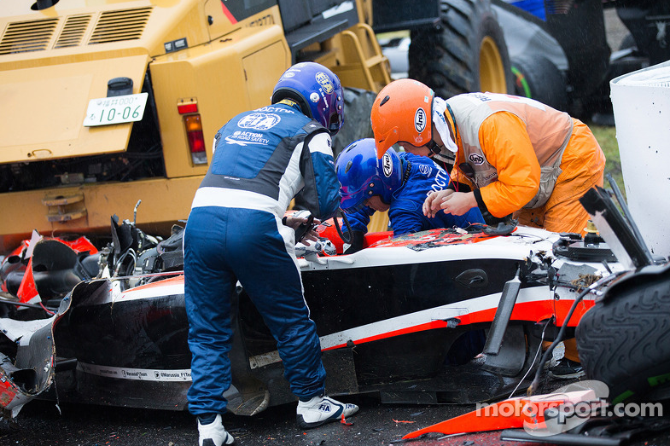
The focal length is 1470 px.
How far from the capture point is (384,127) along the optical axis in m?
7.58

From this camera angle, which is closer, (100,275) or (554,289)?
(554,289)

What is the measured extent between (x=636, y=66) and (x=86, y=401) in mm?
14457

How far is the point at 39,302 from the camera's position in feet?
28.5

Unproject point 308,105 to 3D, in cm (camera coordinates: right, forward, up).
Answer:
(-14, 773, 62)

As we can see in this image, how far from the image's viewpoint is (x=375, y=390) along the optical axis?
7547mm

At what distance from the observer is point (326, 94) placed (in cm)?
781

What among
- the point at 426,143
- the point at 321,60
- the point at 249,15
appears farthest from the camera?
the point at 321,60

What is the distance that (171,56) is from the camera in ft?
32.9

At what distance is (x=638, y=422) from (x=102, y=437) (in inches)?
137

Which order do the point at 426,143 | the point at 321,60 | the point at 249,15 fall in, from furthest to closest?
the point at 321,60, the point at 249,15, the point at 426,143

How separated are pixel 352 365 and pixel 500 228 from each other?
3.41ft

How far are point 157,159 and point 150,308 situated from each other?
301 cm

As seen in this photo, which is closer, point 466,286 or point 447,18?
point 466,286

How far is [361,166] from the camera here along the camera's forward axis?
29.0 ft

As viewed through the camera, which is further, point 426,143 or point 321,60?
point 321,60

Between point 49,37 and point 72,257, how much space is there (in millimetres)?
2037

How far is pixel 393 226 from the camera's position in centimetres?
883

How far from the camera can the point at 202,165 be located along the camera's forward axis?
1003 cm

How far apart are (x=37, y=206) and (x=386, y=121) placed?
3670 mm

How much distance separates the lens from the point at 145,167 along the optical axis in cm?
1057

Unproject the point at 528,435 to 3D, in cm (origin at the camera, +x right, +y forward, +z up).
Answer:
(73, 552, -80)

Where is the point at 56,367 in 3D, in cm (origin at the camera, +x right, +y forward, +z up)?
(-145, 767, -76)
